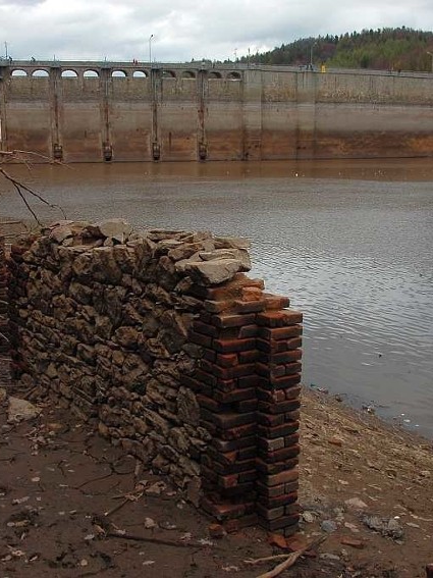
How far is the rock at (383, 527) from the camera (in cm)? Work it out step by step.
Edges: (362, 520), (403, 531)
True size ≈ 30.1 cm
Size in the image = √((403 - 362)² + (531 - 520)²) = 42 px
Focal length ≈ 750 px
Distance from the camera = focal length × true size / size in the image = 750 × 30.1 / 42 = 537.5 cm
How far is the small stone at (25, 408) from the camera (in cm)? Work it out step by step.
Edges: (6, 410), (39, 410)
True size ≈ 30.4 cm
Size in the image = 39 - 6 = 33 px
Distance from the camera = focal length × true size / size in the image = 750 × 30.4 / 33 = 690.9 cm
